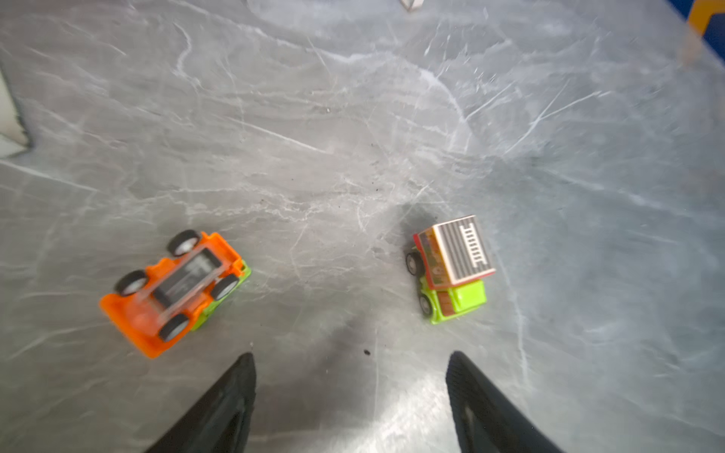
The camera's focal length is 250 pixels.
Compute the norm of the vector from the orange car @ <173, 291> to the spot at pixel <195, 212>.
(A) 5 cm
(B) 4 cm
(A) 5 cm
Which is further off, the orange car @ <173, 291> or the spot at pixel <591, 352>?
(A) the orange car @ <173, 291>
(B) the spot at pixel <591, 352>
(B) the spot at pixel <591, 352>
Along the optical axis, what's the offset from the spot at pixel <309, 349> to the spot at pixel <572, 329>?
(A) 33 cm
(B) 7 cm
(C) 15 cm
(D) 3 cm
(D) 3 cm
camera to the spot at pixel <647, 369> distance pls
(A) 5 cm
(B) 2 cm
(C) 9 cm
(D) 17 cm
(D) 17 cm
